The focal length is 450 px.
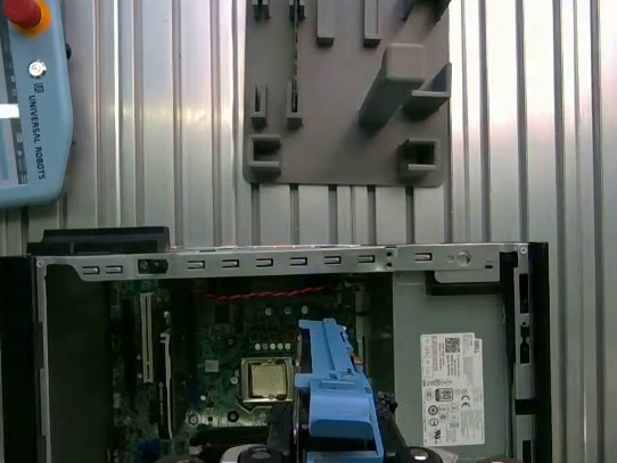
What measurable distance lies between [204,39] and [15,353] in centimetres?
34.1

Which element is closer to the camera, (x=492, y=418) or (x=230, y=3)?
(x=492, y=418)

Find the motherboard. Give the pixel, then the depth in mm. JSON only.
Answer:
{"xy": [248, 356], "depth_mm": 441}

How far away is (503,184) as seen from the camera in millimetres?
470

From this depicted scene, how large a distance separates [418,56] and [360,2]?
17.7cm

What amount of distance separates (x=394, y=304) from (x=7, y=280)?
10.03 inches

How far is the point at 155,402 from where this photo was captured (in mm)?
438

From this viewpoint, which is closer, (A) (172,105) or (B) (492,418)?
(B) (492,418)

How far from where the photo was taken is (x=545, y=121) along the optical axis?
1.553 ft

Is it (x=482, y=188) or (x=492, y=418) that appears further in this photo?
(x=482, y=188)

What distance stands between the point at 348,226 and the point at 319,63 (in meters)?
0.17

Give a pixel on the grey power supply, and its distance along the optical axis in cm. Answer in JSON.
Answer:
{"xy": [452, 379], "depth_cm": 30.5}

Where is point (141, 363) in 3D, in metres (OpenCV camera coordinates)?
(-0.163, 0.129, 0.432)

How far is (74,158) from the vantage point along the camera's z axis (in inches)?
18.05

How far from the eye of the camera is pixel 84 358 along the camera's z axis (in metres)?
0.37

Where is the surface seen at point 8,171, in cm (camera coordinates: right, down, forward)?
(-28.6, -5.7, 42.4)

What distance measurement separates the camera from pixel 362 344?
1.473 ft

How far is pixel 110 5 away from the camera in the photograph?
466mm

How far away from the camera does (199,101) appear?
464 millimetres
